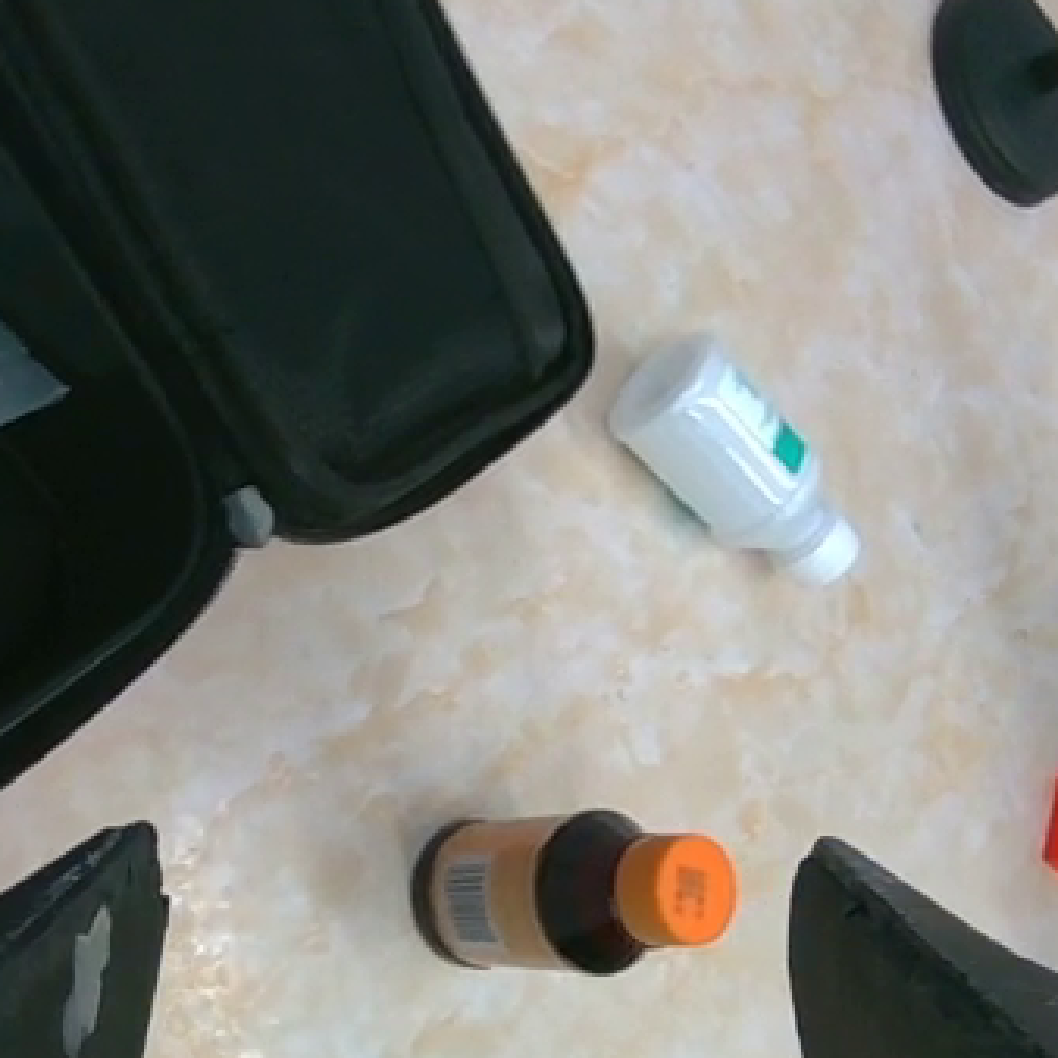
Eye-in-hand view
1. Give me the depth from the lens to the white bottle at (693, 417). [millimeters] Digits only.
450
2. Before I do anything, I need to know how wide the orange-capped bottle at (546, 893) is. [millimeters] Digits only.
41
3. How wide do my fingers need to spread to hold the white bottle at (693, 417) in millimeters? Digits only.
43
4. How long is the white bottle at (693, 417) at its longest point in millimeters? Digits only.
105
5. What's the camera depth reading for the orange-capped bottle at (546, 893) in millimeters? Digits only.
358
